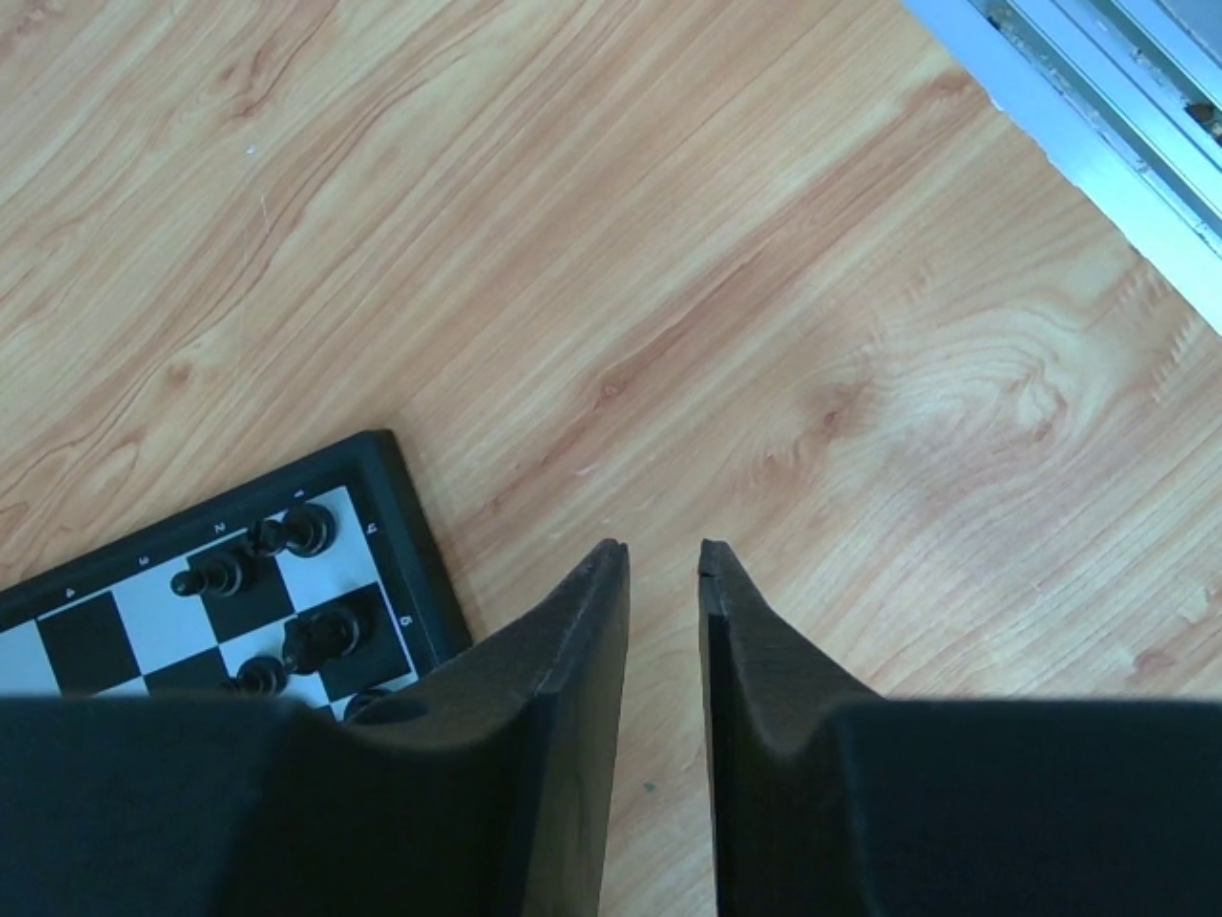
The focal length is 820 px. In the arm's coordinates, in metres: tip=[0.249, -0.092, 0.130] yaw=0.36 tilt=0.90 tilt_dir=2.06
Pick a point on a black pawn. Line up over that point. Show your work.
Black pawn: at (210, 577)
Where the gripper would land: (736, 522)
Error right in the picture ≈ -0.168 m
Error up in the picture ≈ -0.019 m
Picture right, in the arm's axes = (cos(yaw), sin(yaw)) = (cos(0.36), sin(0.36)) = (0.936, 0.352)
Picture up, in the arm's axes = (-sin(yaw), cos(yaw)) = (-0.352, 0.936)
Move = error right × picture right + error up × picture up = -0.168 × (0.936, 0.352) + (-0.019) × (-0.352, 0.936) = (-0.151, -0.077) m
Goal = tip + move = (0.249, -0.092) + (-0.151, -0.077) = (0.098, -0.169) m
Length of the move = √((-0.151)² + (-0.077)²) = 0.169 m
Lined up before the move (within 0.02 m)? 0.169 ≥ 0.02, so no
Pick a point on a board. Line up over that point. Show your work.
Board: at (92, 631)
Where the gripper would land: (736, 522)
Error right in the picture ≈ -0.221 m
Error up in the picture ≈ -0.040 m
Picture right, in the arm's axes = (cos(yaw), sin(yaw)) = (cos(0.36), sin(0.36)) = (0.936, 0.352)
Picture up, in the arm's axes = (-sin(yaw), cos(yaw)) = (-0.352, 0.936)
Move = error right × picture right + error up × picture up = -0.221 × (0.936, 0.352) + (-0.040) × (-0.352, 0.936) = (-0.193, -0.115) m
Goal = tip + move = (0.249, -0.092) + (-0.193, -0.115) = (0.056, -0.207) m
Length of the move = √((-0.193)² + (-0.115)²) = 0.225 m
Lined up before the move (within 0.02 m)? 0.225 ≥ 0.02, so no
